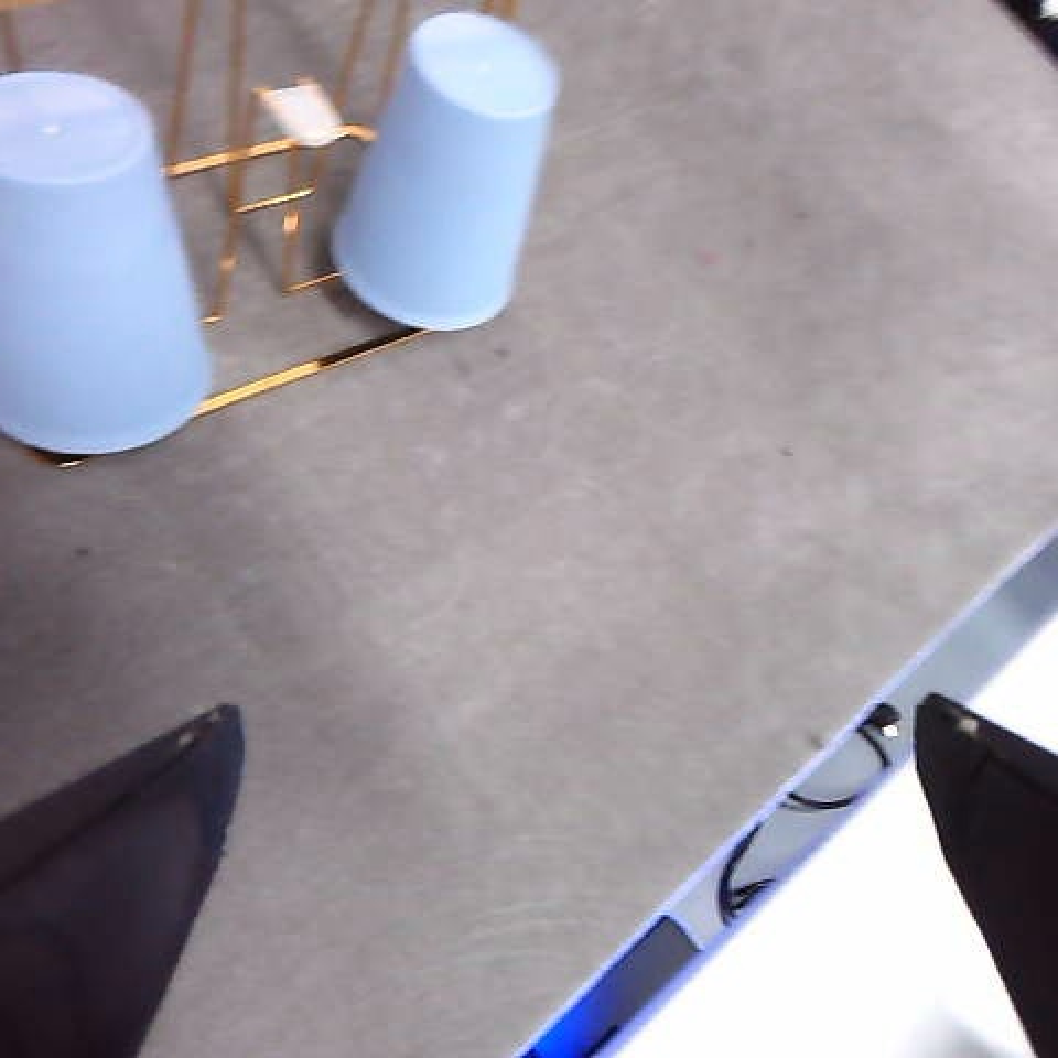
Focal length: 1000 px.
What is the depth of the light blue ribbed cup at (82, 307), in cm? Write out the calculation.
Real size ≈ 12.7 cm
Opposite edges: (55, 73), (100, 453)
Size in pixels = √((100 − 55)² + (453 − 73)²) = 383 px
Depth = focal length × real size ÷ size in pixels = 1000 × 12.7 ÷ 383 = 33.2 cm
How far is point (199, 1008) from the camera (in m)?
0.34
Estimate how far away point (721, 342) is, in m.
0.57
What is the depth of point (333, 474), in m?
0.45
